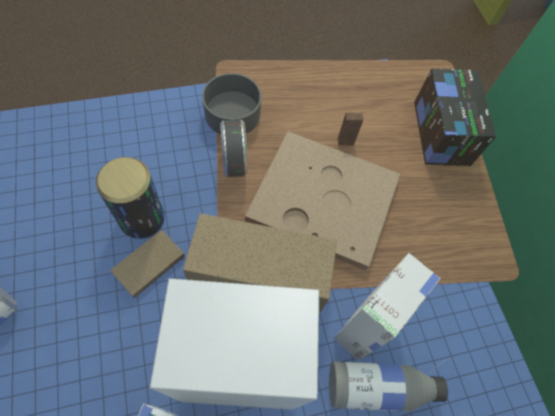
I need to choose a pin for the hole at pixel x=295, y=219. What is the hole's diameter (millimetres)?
39mm
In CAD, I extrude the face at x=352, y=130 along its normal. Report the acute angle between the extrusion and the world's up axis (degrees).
90°
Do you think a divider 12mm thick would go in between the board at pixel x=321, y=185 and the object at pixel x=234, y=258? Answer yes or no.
No
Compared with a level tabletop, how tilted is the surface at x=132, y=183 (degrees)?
0°
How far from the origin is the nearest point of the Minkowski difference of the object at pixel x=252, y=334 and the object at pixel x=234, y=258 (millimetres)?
33mm
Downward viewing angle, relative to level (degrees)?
63°
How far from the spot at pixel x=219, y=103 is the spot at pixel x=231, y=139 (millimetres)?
150mm
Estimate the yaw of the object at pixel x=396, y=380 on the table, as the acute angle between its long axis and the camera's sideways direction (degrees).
2°
